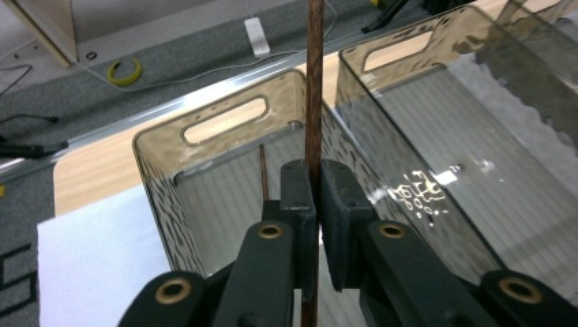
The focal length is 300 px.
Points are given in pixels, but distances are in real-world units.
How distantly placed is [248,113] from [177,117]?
0.221ft

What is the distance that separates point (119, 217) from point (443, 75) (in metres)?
0.39

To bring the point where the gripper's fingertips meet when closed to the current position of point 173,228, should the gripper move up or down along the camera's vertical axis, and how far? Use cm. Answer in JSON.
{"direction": "down", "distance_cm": 4.2}

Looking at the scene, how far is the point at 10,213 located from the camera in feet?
3.45

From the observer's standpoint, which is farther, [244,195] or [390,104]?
[390,104]

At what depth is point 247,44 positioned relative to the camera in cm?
143.4

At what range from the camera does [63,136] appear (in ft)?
4.03

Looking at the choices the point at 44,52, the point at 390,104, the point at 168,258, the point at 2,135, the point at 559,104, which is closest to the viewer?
the point at 168,258

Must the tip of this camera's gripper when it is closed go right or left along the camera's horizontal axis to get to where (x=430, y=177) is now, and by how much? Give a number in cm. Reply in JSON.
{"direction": "right", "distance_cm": 9.2}

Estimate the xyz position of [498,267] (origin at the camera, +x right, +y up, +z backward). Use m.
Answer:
(0.128, -0.064, -0.180)

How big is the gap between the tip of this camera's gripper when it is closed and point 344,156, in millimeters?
142

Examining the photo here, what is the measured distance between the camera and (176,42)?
1471mm

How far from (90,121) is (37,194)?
0.35 m

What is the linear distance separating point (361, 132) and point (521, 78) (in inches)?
6.11

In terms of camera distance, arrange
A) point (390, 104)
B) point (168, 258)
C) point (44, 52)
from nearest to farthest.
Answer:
point (168, 258) → point (390, 104) → point (44, 52)

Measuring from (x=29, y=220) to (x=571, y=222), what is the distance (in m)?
1.41

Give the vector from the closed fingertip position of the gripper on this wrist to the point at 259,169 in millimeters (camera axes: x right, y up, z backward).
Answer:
(-39, 2, -189)

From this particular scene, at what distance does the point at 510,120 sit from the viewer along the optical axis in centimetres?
30.2

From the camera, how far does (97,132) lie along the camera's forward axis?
3.981 feet

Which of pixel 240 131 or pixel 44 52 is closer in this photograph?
pixel 240 131

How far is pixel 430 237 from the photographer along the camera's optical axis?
0.25 metres

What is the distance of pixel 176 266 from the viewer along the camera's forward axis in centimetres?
19.7

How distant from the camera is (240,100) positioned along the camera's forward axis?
0.862 ft

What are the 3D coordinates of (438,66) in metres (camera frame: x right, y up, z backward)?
(0.181, 0.118, -0.356)

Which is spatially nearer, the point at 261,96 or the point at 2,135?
the point at 261,96

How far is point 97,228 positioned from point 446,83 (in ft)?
1.33

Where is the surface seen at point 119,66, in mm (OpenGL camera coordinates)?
(-811, 468, -1404)
